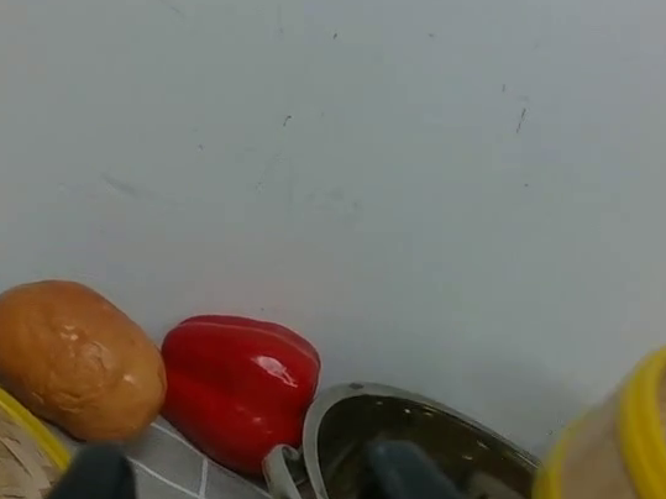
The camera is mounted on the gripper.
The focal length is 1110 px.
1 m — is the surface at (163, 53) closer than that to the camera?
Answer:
yep
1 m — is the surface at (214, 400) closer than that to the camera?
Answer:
yep
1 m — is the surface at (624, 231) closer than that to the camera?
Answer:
yep
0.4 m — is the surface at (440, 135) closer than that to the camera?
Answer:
nope
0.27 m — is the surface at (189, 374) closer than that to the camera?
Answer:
nope
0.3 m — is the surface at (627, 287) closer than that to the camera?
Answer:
nope
